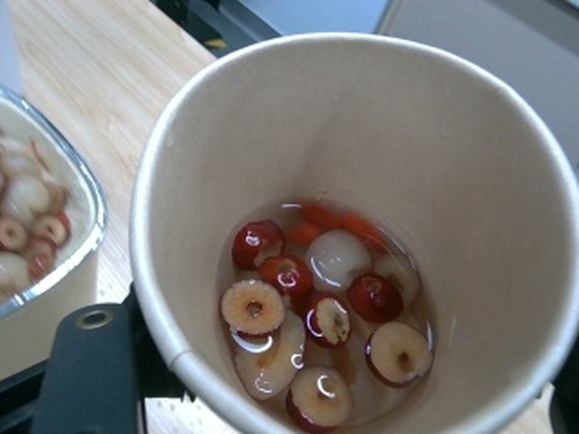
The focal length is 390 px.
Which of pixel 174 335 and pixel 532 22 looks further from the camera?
pixel 532 22

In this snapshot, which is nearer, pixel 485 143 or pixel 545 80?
pixel 485 143

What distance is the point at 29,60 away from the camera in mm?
408

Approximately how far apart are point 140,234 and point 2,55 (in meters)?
0.35

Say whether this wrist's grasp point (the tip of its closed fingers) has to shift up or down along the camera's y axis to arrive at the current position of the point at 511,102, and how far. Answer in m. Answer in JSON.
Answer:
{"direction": "up", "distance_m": 0.034}

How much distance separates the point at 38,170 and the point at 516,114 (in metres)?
0.21

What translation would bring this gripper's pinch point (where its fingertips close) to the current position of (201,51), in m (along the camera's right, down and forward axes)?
(-0.125, -0.224, 0.399)

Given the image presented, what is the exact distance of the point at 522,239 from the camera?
3.24 inches

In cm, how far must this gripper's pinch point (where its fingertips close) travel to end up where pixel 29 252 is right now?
13.7

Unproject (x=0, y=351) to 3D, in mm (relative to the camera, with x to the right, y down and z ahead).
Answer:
(-119, 56, 162)

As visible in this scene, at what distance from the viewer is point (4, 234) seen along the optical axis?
0.17 meters

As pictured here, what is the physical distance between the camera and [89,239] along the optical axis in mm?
168

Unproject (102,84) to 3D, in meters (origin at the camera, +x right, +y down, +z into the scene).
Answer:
(-0.199, -0.141, 0.418)

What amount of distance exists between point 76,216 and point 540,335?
19.8 centimetres

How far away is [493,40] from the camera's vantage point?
46.75 inches

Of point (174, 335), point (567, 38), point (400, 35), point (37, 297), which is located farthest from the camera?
point (400, 35)

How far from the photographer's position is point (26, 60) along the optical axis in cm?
40.6

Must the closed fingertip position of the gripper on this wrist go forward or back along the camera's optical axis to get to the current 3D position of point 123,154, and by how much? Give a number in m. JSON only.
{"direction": "forward", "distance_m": 0.258}

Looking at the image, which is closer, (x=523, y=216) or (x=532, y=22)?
(x=523, y=216)

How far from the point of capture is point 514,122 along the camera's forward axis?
8.4 cm

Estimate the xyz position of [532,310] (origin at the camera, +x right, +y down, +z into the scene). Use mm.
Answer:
(45, 17, 71)

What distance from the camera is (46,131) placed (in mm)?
200

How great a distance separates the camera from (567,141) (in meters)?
1.18

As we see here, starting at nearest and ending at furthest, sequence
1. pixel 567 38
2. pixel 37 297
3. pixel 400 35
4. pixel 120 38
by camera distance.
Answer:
1. pixel 37 297
2. pixel 120 38
3. pixel 567 38
4. pixel 400 35

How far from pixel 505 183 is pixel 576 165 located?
1.39 meters

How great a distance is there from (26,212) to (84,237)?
0.095 ft

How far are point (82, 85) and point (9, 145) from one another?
0.762 feet
